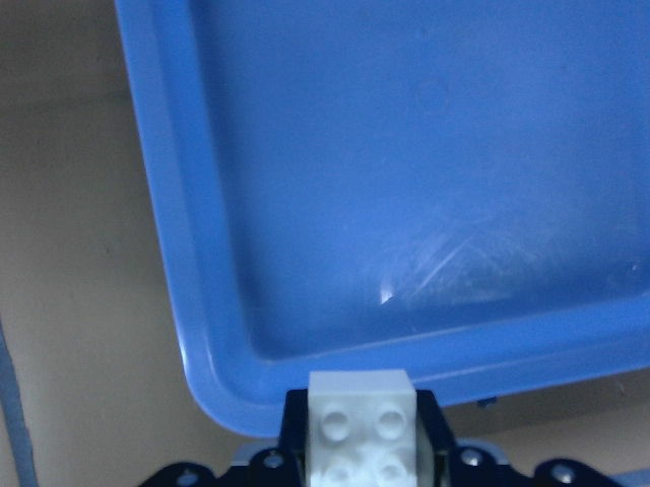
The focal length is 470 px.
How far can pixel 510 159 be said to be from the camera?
0.743 ft

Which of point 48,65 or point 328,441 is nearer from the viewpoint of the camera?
point 328,441

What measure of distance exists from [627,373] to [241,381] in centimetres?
19.7

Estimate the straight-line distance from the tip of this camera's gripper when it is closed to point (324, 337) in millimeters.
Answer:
71

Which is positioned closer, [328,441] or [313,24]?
[328,441]

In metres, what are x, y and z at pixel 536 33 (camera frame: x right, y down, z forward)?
(0.098, -0.099, 0.222)

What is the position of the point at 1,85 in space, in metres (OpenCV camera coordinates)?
(-0.146, -0.070, 0.208)

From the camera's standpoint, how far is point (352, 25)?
21.5 cm

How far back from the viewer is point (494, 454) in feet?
0.381

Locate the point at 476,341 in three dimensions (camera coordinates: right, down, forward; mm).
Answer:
(73, 49, 234)

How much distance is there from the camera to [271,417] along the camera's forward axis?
0.229 m

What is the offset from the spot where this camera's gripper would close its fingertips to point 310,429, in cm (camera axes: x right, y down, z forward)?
(-1.7, -0.5, -2.5)

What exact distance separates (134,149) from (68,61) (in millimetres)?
47

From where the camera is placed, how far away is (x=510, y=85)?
223 millimetres

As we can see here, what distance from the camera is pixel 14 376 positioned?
0.722ft

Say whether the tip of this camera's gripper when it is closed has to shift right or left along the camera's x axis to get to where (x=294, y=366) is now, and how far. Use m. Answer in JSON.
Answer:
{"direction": "left", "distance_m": 0.029}

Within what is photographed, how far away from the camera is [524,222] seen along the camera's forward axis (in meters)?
0.230

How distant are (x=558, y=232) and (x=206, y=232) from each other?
0.560ft

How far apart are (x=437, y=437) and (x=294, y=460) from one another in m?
0.039

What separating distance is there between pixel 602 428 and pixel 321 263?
0.171m

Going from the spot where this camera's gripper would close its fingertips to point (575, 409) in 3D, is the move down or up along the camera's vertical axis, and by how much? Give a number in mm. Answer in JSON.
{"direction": "down", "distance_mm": 27}

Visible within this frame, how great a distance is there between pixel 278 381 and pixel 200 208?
0.300ft

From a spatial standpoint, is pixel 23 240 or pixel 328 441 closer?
pixel 328 441

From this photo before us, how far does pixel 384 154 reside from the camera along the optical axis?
0.728 feet

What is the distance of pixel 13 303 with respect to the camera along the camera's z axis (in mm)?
217
